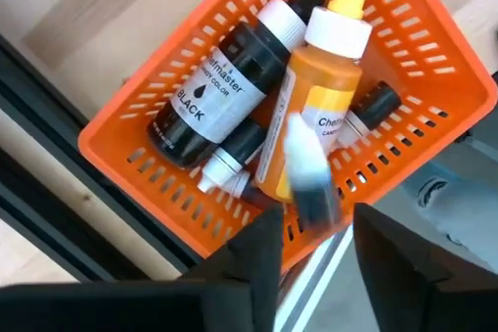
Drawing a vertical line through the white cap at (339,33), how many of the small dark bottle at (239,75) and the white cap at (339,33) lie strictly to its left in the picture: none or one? One
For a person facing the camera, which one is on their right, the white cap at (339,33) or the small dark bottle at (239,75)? The small dark bottle
